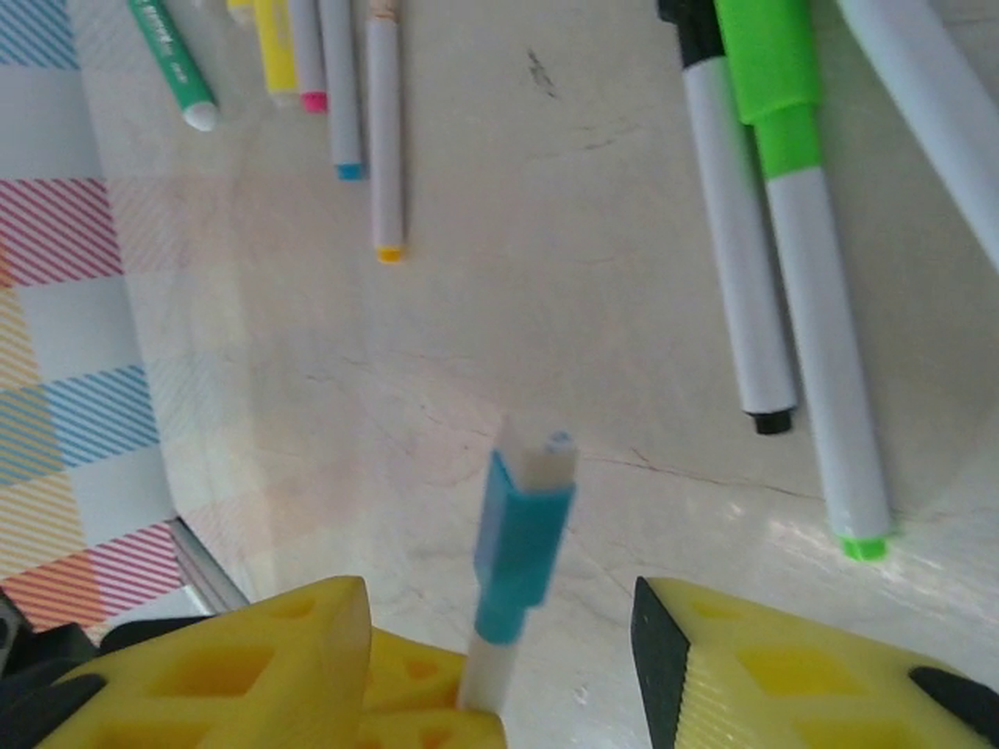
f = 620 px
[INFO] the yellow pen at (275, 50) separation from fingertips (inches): 8.4
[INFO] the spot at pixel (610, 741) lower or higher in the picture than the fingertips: lower
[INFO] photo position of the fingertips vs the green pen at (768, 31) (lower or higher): lower
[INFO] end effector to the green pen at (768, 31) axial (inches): 1.9
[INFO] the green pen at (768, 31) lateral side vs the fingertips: right
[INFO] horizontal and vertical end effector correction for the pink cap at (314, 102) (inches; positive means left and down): 2.6, -2.5
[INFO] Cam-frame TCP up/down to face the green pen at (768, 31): up
